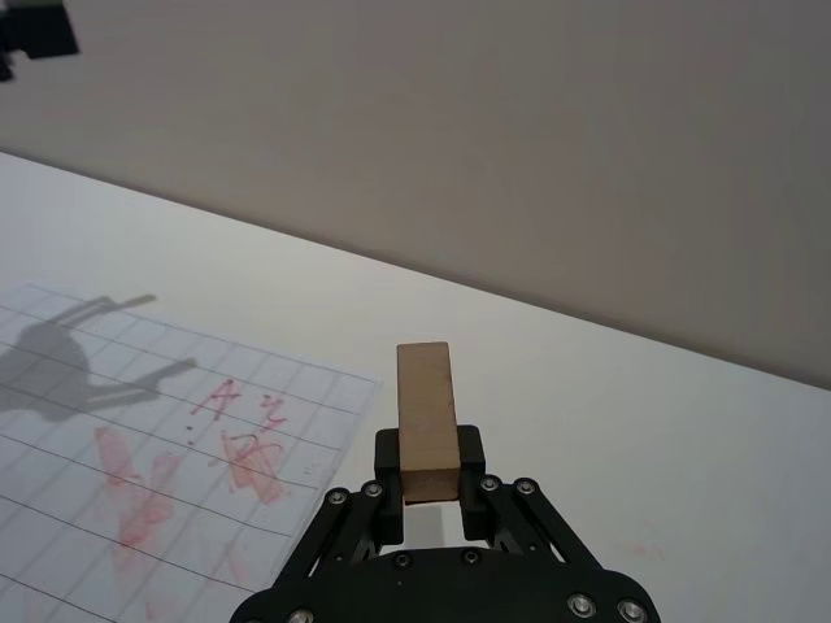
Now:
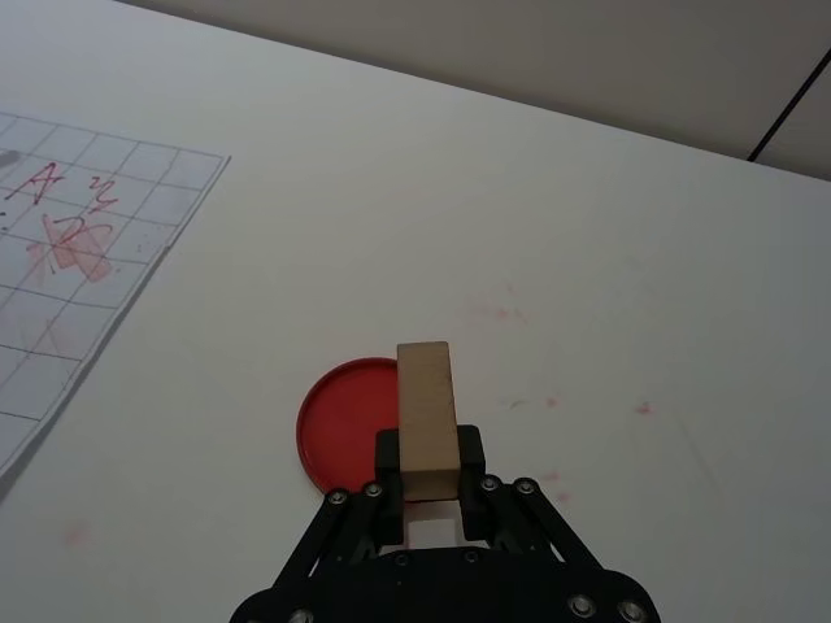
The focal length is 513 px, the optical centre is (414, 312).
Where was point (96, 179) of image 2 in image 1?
[267, 398]
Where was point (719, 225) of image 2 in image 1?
out of view
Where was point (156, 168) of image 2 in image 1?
[319, 389]
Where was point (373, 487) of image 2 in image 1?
on the gripper
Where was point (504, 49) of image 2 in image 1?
[623, 293]
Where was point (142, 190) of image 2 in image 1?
[307, 410]
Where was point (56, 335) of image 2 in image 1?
[233, 561]
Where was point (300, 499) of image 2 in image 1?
out of view
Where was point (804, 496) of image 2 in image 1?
out of view
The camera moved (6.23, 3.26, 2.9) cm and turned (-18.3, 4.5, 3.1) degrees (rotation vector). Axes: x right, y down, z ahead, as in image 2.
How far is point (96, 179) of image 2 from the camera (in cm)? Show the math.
Same point in image 1: (267, 398)
Lens distortion: small
With the camera's turn undone = (267, 398) rotated by (18.3, -4.5, -3.1) degrees = (223, 242)
Disparity in x = 223 - 96 = 127 px
Pixels from centre = 223 - 414 = -191 px
Depth = (focal length * move right - pixels from centre * move ahead) / disparity = (513 * 6.23 - (-191) * 2.9) / 127 = (3195.99 - (-553.9)) / 127 = 3749.89 / 127 = 29.5 cm
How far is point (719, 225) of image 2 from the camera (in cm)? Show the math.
Same point in image 1: out of view, so can't triangulate
Depth by eye ~ 30.9 cm
